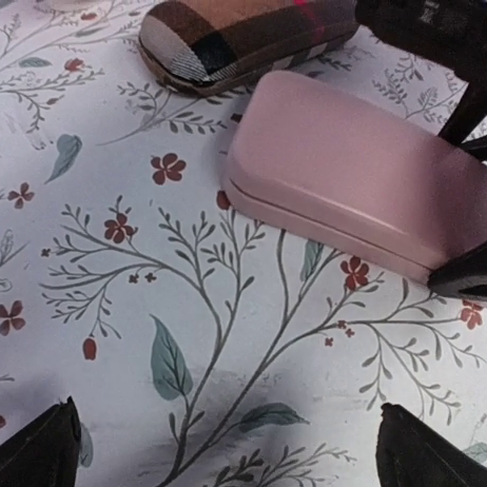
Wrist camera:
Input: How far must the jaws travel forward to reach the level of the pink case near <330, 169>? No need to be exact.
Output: 7 centimeters.
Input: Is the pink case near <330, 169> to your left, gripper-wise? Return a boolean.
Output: False
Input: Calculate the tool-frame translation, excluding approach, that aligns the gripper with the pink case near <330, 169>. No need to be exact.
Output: 4 centimeters right, then 6 centimeters up.
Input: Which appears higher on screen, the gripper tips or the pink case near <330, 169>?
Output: The pink case near <330, 169>.
